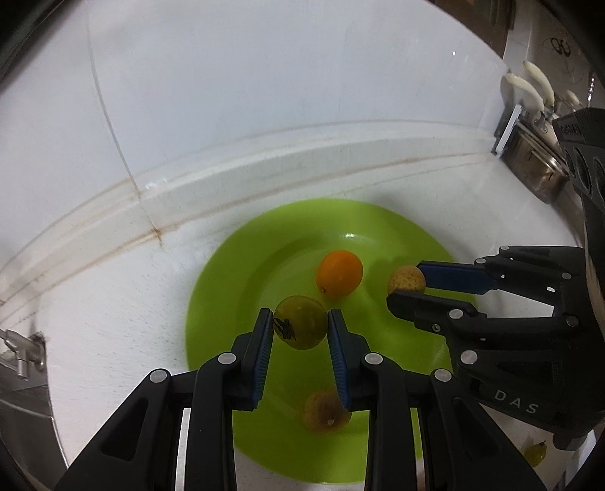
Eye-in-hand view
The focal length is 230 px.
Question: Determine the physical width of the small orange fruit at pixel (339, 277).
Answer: 3 cm

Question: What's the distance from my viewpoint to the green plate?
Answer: 17 cm

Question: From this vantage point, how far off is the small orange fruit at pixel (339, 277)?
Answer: 15 cm

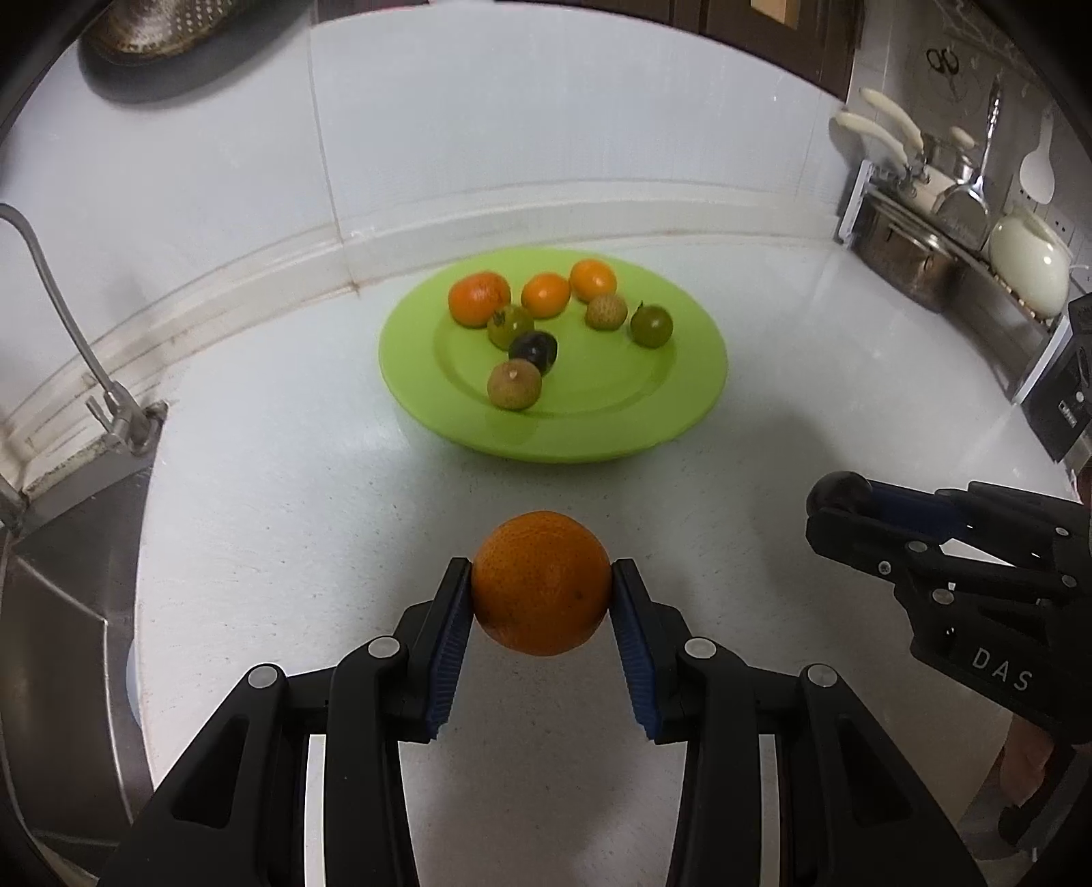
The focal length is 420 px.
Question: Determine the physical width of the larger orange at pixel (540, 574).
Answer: 4 cm

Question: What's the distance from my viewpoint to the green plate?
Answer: 23 cm

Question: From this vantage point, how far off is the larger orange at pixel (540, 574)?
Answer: 10 cm

